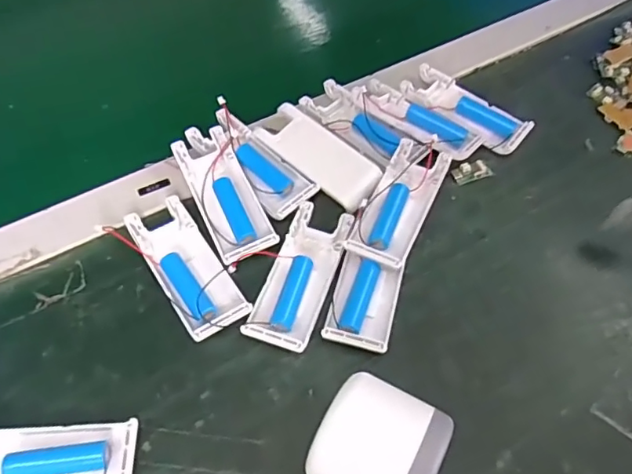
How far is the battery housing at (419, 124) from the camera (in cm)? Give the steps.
Opposite edges: (362, 90), (474, 152)
Actual size ≈ 10.0 cm
Apparent size = √((474 - 362)² + (152 - 90)²) = 128 px
Focal length ≈ 540 px
Depth = focal length · actual size / apparent size = 540 · 10.0 / 128 = 42.2 cm
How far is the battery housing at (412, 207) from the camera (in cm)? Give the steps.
Opposite edges: (413, 141), (360, 255)
Actual size ≈ 8.7 cm
Apparent size = √((413 - 360)² + (255 - 141)²) = 126 px
Depth = focal length · actual size / apparent size = 540 · 8.7 / 126 = 37.3 cm
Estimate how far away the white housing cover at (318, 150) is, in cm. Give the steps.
Opposite edges: (277, 112), (372, 190)
Actual size ≈ 9.1 cm
Apparent size = √((372 - 277)² + (190 - 112)²) = 123 px
Depth = focal length · actual size / apparent size = 540 · 9.1 / 123 = 40.0 cm
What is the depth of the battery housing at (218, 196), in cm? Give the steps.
Opposite edges: (176, 140), (236, 260)
Actual size ≈ 9.2 cm
Apparent size = √((236 - 176)² + (260 - 140)²) = 134 px
Depth = focal length · actual size / apparent size = 540 · 9.2 / 134 = 37.1 cm
